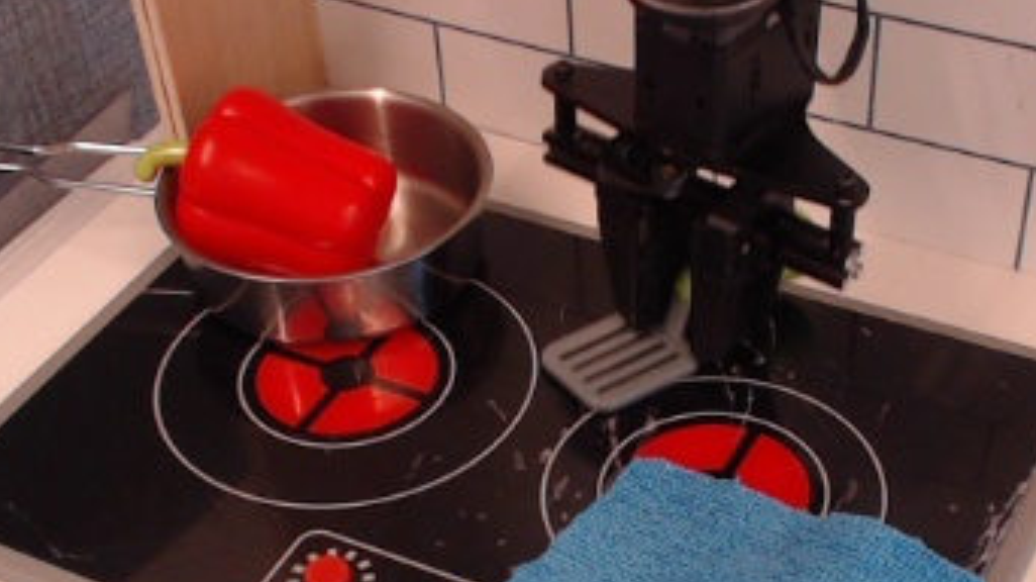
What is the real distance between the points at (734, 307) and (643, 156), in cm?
4.8
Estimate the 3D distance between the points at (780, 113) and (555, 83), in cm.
6.2
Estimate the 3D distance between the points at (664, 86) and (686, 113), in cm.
0.9
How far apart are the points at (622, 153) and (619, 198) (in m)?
0.013
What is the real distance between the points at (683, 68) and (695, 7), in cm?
2.3
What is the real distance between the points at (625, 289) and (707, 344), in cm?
2.9
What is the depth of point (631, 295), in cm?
51.3
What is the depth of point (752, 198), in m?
0.477
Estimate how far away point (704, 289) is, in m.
0.492
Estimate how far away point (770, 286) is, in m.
0.510
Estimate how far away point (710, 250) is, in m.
0.482
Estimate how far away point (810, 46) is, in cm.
48.2
